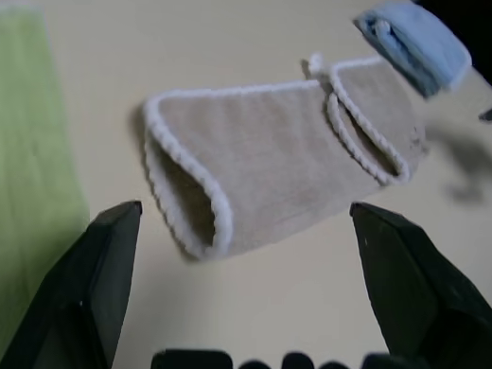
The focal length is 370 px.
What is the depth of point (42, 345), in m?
0.067
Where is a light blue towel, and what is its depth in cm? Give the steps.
Position in the image: (405, 33)
Endpoints: (379, 6), (458, 84)
Size in pixels = √((458 - 379)² + (84 - 6)²) = 111 px
Physical size ≈ 14.2 cm
Depth = focal length × physical size / size in pixels = 370 × 14.2 / 111 = 47.3 cm
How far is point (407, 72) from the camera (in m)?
0.493
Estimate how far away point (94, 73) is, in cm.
23.1
